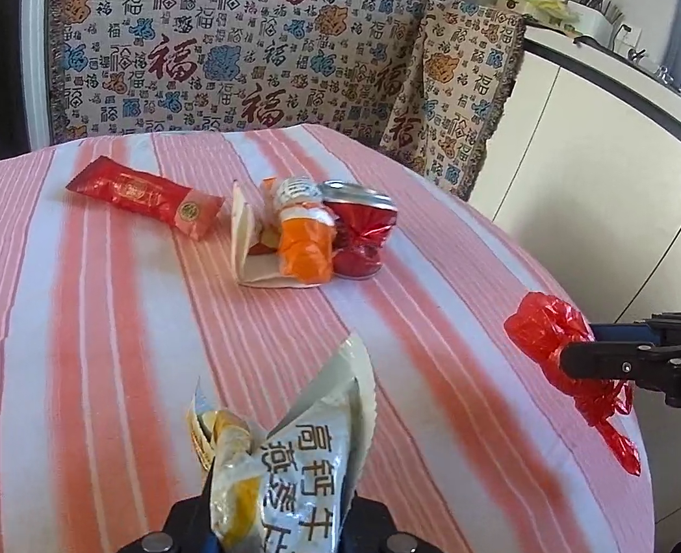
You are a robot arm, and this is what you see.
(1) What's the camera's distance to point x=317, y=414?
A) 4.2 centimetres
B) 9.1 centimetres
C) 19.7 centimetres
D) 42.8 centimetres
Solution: B
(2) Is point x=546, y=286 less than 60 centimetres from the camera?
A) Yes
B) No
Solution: A
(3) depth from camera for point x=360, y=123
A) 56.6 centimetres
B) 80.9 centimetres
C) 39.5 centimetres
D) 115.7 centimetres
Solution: D
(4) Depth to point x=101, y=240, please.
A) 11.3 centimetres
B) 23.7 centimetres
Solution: B
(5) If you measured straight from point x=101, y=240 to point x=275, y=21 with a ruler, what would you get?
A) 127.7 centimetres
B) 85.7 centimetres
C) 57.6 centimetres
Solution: B
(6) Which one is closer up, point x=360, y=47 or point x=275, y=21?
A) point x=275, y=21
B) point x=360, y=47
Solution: A
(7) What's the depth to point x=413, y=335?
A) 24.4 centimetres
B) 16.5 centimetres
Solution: A
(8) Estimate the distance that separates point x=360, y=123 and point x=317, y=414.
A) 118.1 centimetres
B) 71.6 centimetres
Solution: A
